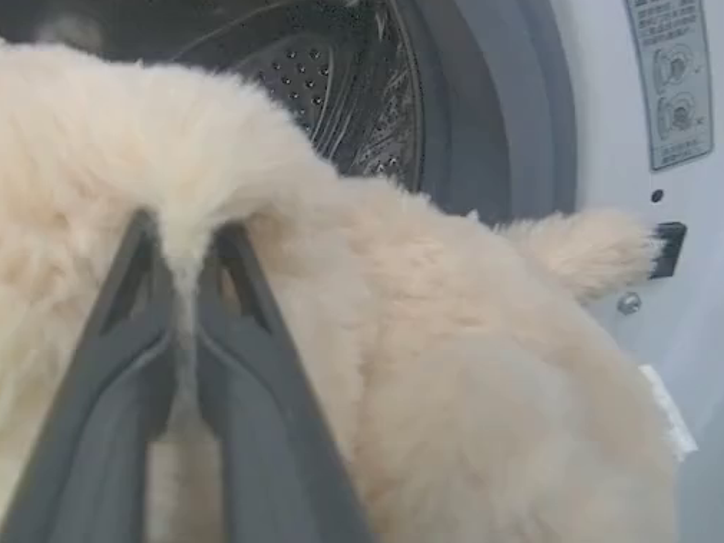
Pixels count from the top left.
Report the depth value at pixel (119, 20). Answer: 0.481 m.
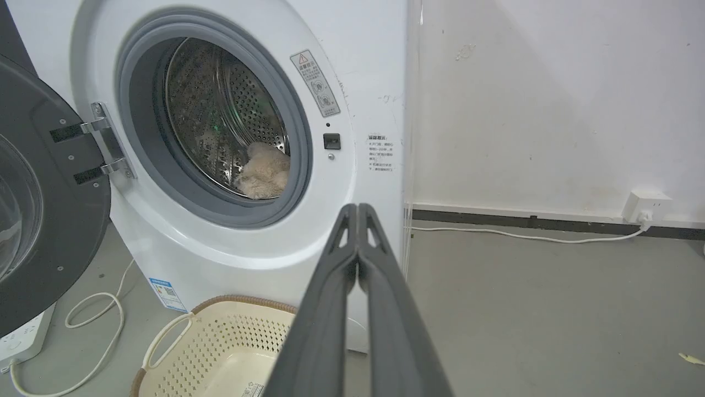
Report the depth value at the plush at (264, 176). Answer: 0.570 m.
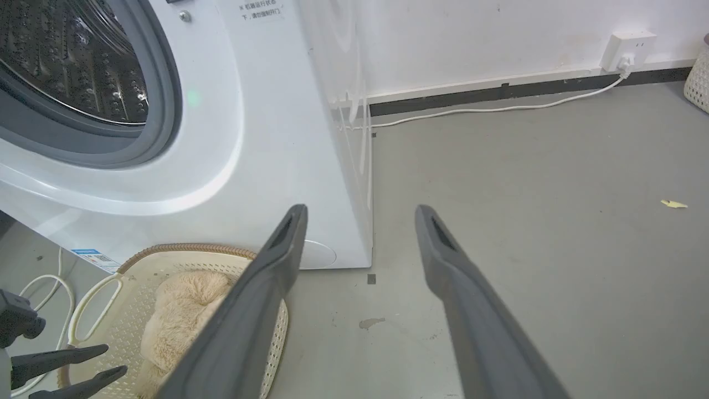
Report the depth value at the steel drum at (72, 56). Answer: 0.409 m.
